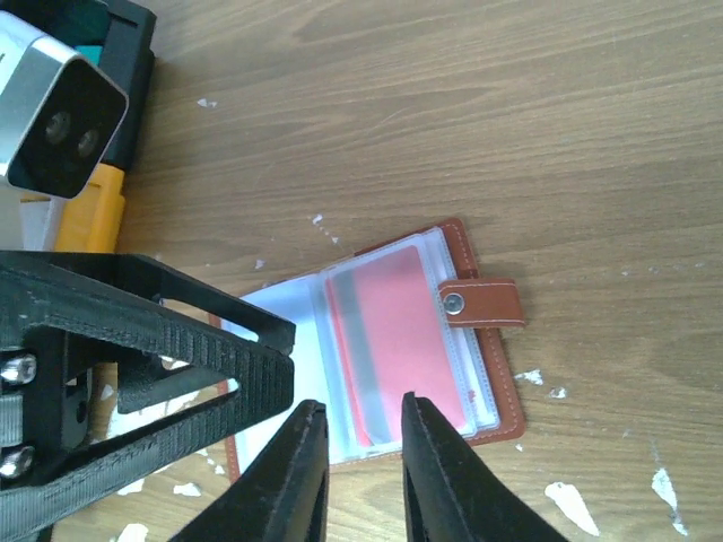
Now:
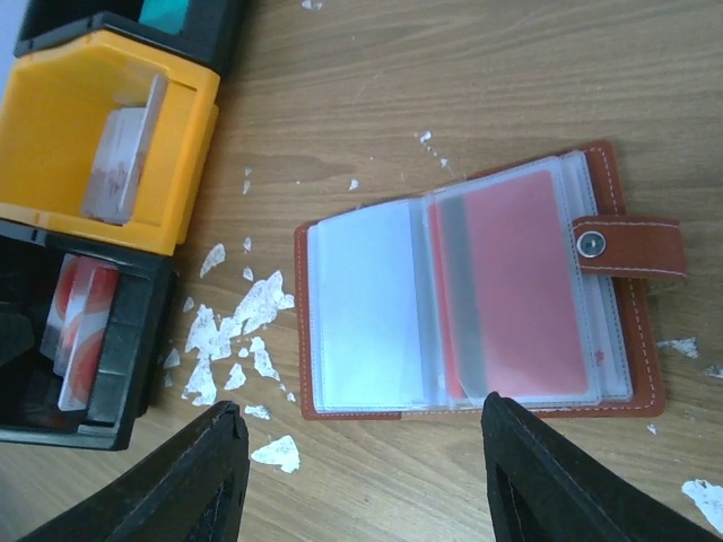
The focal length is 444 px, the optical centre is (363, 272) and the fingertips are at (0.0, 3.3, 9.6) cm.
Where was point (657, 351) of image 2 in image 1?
[514, 383]
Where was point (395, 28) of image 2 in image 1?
[282, 125]
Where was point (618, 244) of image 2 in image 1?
[473, 302]
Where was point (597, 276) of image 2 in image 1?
[462, 328]
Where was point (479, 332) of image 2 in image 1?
[377, 386]
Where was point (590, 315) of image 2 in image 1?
[460, 362]
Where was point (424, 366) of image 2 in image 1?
[336, 422]
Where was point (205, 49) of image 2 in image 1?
[108, 149]
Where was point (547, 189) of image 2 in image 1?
[416, 260]
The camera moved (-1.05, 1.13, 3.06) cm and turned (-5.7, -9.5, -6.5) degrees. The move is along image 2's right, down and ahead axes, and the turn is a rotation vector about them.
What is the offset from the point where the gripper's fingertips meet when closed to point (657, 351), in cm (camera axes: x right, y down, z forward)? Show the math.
Match in image 1: (514, 383)
Lens distortion: small
Corrected for the turn = (514, 383) rotated by (5.7, 9.5, 6.5) degrees = (585, 365)
Shift in x = 585 - 657 = -72 px
Pixels from centre = 585 - 363 = 222 px
Depth = (focal length · move right - pixels from centre · move ahead) / shift = (444 · (-1.05) - 222 · 3.06) / (-72) = (-466.2 - 679.32) / (-72) = -1145.52 / (-72) = 15.9 cm
Right of the camera = (x - centre x) · depth / focal length = (657 - 363) · 15.9 / 444 = 10.5 cm
Down from the camera = (y - centre y) · depth / focal length = (351 - 272) · 15.9 / 444 = 2.8 cm
From the fingertips = (right, down, depth) - fingertips = (10.5, 2.8, 15.9) - (0.0, 3.3, 9.6) = (10.5, -0.5, 6.3) cm
Would the fingertips close on that exact spot? no
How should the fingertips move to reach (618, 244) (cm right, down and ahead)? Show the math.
Match in image 1: (473, 302)
Lens distortion: small
Corrected for the turn = (473, 302) rotated by (5.7, 9.5, 6.5) degrees = (553, 275)
Shift in x = 553 - 618 = -65 px
Pixels from centre = 553 - 363 = 190 px
Depth = (focal length · move right - pixels from centre · move ahead) / shift = (444 · (-1.05) - 190 · 3.06) / (-65) = (-466.2 - 581.4) / (-65) = -1047.6 / (-65) = 16.1 cm
Right of the camera = (x - centre x) · depth / focal length = (618 - 363) · 16.1 / 444 = 9.2 cm
Down from the camera = (y - centre y) · depth / focal length = (244 - 272) · 16.1 / 444 = -1.0 cm
From the fingertips = (right, down, depth) - fingertips = (9.2, -1.0, 16.1) - (0.0, 3.3, 9.6) = (9.2, -4.3, 6.5) cm
Would the fingertips close on that exact spot? no
